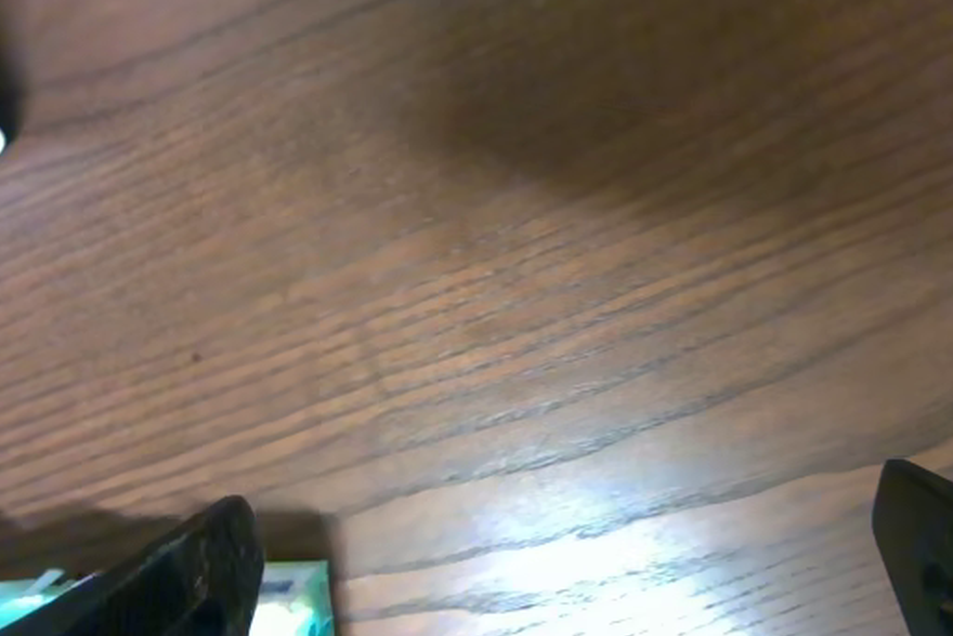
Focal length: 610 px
Is the green packet near column 290, row 620 sitting left or right of the fingertips? Answer in a sentence.

The side of the gripper that the green packet near column 290, row 620 is on is the left.

What is the up/down distance the TCP must travel in the tool frame to align with the green packet near column 290, row 620? No need to be exact. Answer in a sentence.

Aligning the fingers with the green packet near column 290, row 620, as seen in the wrist camera, takes a vertical move of 0.09 metres down.

How much further along its pointing direction must the tool tip go to reach the level of the green packet near column 290, row 620? No need to be exact. Answer in a sentence.

Along the gripper's pointing direction, the green packet near column 290, row 620 lies ahead of the fingertips by 0.05 metres.

